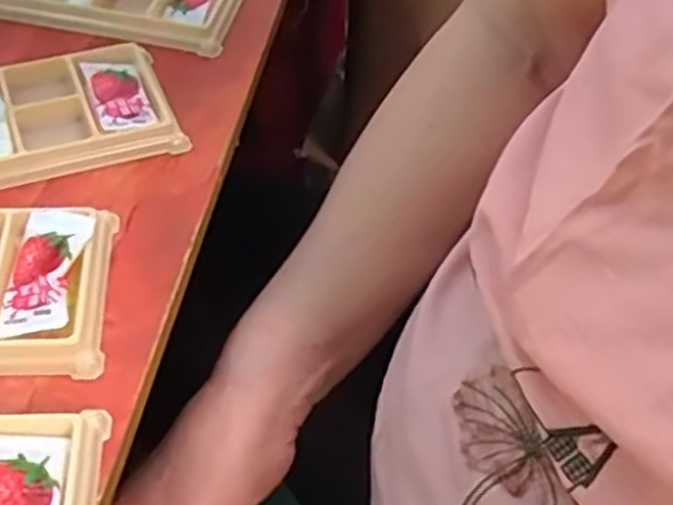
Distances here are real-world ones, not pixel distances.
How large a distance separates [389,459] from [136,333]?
107 mm

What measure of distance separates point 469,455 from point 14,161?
222 mm

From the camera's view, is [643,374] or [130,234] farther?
[130,234]

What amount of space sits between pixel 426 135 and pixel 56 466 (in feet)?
0.688

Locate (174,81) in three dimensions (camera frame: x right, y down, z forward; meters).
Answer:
(-0.084, -0.089, 0.397)

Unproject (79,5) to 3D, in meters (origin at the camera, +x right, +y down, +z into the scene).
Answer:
(-0.139, -0.133, 0.408)

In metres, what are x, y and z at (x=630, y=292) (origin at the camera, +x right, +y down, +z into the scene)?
(0.072, 0.010, 0.200)

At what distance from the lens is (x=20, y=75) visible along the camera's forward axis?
0.373 m

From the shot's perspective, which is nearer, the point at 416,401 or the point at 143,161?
the point at 416,401

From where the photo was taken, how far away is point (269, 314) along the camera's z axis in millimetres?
347

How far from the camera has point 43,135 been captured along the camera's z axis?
14.08 inches

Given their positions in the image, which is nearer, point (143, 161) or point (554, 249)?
point (554, 249)

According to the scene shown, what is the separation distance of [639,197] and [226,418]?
19.6 cm

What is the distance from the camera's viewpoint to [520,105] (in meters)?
0.358

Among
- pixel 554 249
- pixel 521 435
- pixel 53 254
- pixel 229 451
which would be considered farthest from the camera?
pixel 229 451

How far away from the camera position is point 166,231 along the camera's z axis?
326mm

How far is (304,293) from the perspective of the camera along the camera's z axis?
349 mm

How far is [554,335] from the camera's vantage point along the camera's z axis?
0.705 ft

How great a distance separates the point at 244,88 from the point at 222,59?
0.029 metres

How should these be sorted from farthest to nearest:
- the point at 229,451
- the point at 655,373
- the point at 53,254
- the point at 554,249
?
the point at 229,451 → the point at 53,254 → the point at 554,249 → the point at 655,373

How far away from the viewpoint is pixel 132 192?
338 mm

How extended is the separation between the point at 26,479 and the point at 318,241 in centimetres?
16.8

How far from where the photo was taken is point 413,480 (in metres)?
0.284
